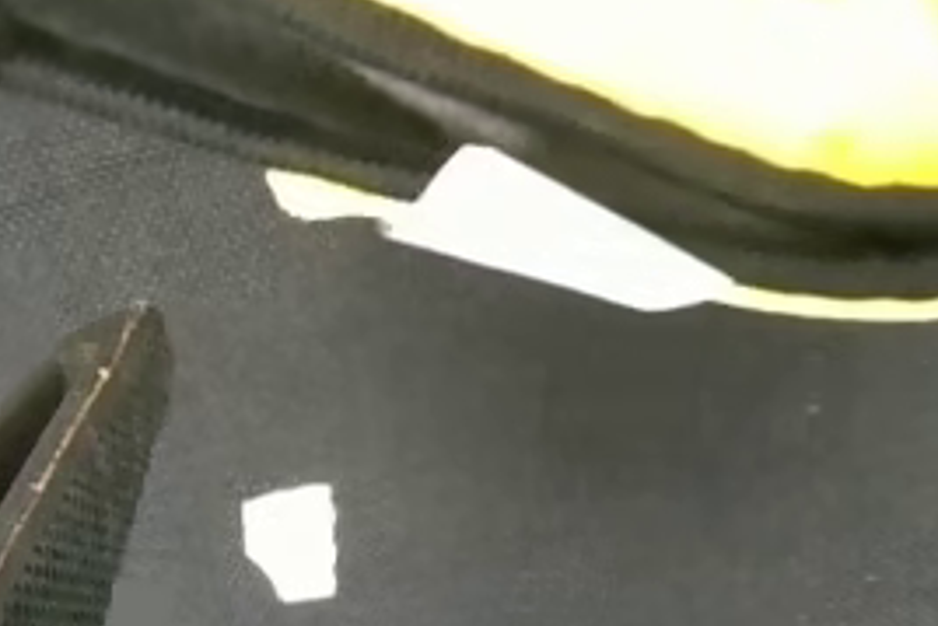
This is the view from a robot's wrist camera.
### Which direction, right or left, gets the yellow cloth seen at (880, 15) over to the small white tag seen at (491, 218)?
left

### In this photo, which way must the small white tag seen at (491, 218) travel vertically to reach the yellow cloth seen at (880, 15): up or down?
up

